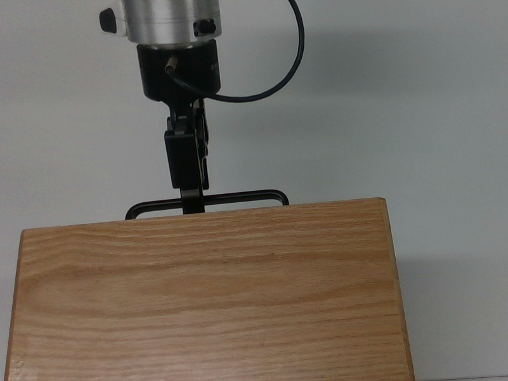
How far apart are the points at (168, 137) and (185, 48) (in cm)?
10.3
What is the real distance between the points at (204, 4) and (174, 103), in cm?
9.5
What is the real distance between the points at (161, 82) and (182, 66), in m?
0.03
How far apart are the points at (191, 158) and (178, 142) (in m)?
0.02
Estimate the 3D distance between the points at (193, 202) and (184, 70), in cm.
13.0
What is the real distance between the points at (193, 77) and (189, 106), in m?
0.03
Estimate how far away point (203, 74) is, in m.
0.53
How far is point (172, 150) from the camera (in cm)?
51.4
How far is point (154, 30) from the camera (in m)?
0.50
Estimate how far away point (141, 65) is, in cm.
53.6
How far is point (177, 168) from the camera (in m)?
0.55
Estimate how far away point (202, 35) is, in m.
0.51
